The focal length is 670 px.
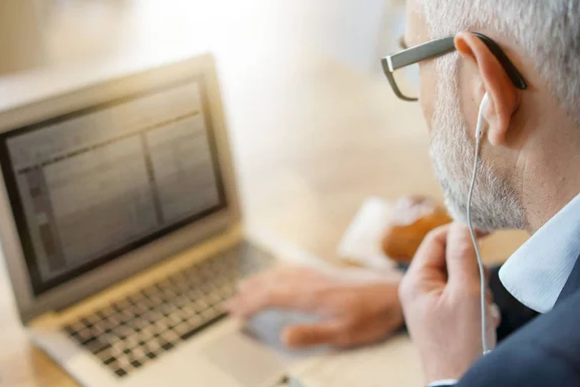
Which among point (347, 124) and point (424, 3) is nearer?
point (424, 3)

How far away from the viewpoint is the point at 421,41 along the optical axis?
68cm

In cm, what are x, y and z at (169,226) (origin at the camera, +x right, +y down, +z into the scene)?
(-18, 5, 98)

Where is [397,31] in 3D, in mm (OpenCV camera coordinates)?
(487, -730, 3007)

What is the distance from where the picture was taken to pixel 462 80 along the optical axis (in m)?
0.64

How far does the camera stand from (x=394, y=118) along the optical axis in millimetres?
1470

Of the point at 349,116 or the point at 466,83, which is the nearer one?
the point at 466,83

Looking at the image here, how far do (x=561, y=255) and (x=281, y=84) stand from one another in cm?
109

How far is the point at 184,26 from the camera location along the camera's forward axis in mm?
2432

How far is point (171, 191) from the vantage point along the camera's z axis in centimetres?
97

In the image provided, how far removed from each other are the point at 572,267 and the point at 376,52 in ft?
8.37

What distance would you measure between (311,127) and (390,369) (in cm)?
72

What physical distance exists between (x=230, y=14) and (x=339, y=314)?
1.96 metres

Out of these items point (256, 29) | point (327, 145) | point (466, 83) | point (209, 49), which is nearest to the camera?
point (466, 83)

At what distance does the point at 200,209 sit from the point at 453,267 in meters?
0.41

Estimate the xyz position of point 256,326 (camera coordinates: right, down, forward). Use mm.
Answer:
(-45, 178, 896)

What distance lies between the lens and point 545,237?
2.01 ft

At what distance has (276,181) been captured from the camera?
4.09ft

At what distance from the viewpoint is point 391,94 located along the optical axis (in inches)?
61.4

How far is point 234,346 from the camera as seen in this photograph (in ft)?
2.83

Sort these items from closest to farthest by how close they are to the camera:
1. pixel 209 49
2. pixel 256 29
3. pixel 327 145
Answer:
pixel 209 49 → pixel 327 145 → pixel 256 29

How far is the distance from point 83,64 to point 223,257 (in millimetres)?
353
